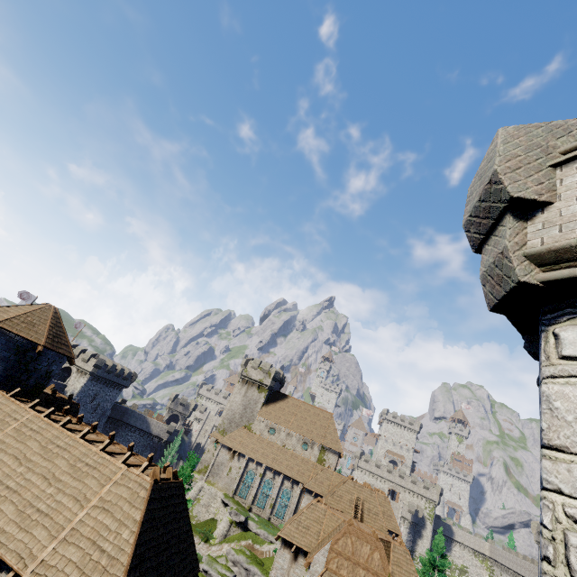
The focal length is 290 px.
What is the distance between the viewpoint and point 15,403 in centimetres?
1446

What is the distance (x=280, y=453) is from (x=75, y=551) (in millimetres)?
40068

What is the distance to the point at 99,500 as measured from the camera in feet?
36.9

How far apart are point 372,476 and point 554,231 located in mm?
88487

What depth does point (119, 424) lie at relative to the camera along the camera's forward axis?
202 feet

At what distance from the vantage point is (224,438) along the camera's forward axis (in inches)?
1844

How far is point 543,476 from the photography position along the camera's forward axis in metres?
3.10

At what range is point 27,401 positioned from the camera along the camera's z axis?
15.8 meters

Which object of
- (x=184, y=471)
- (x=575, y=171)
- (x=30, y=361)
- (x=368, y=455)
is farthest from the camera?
(x=368, y=455)

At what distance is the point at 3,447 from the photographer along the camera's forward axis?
12.6 metres

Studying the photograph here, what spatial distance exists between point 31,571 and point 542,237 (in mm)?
16306

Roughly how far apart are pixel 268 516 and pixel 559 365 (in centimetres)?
4891

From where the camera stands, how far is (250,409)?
169ft

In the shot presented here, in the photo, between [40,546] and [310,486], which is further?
[310,486]

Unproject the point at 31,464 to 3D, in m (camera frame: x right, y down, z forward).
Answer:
(-10.81, 7.40, 12.12)

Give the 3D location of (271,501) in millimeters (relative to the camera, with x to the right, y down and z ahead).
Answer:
(-2397, 30648, 41469)

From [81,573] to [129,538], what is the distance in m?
1.45

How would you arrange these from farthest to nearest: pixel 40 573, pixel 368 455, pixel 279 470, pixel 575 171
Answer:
pixel 368 455, pixel 279 470, pixel 40 573, pixel 575 171

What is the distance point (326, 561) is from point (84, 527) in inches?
787

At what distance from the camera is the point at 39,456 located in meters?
12.4

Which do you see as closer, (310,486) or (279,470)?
(310,486)

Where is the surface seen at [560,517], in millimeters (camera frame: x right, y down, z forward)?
(2637, 2217, 2799)
